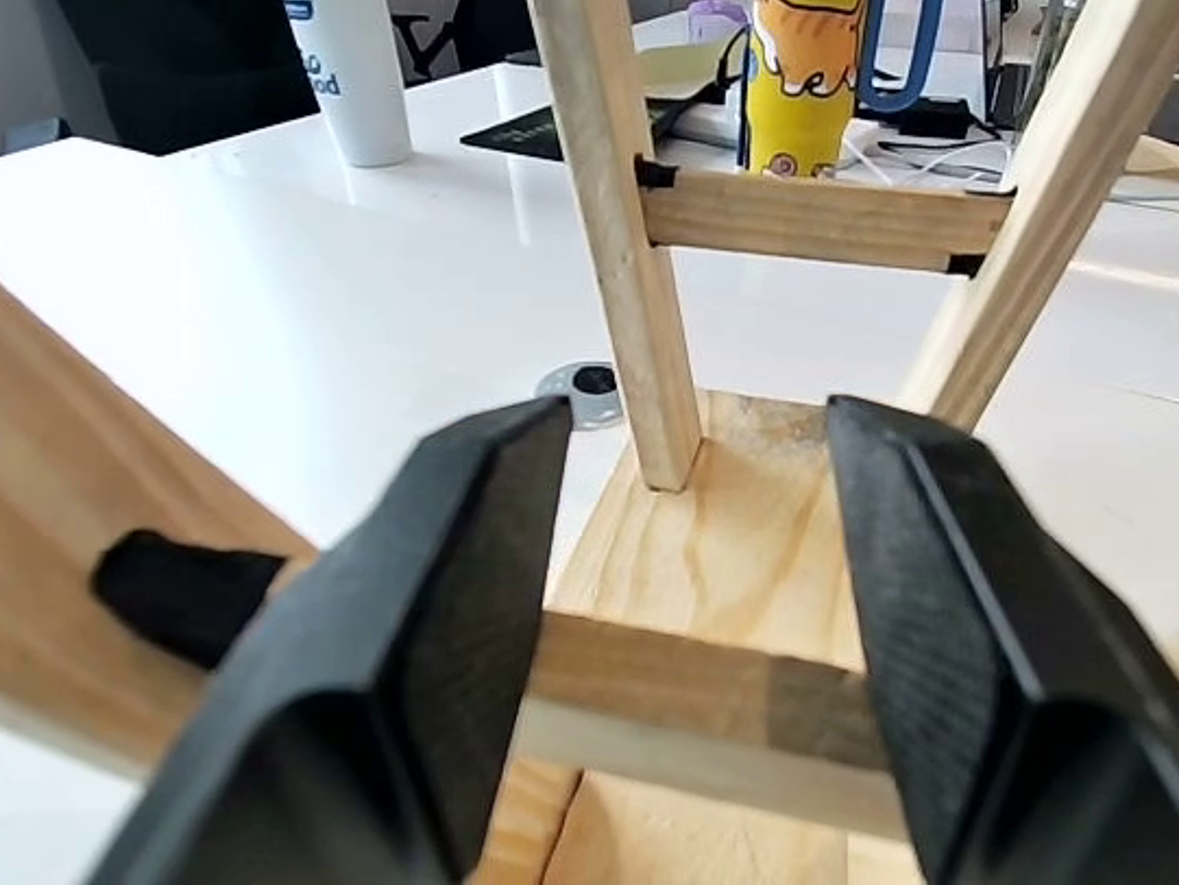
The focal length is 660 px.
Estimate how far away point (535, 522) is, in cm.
8.2
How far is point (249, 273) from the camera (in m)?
0.47
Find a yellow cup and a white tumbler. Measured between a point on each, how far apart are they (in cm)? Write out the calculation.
Yellow cup: pixel (816, 46), depth ~ 46.0 cm
White tumbler: pixel (338, 35), depth ~ 58.0 cm
Difference in the image plane ~ 40.0 cm
Depth difference = 58.0 - 46.0 = 12.0 cm
Straight-line distance = sqrt(difference in the image plane**2 + depth difference**2) = sqrt(40.0**2 + 12.0**2) = 41.8 cm
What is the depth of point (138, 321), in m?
0.41
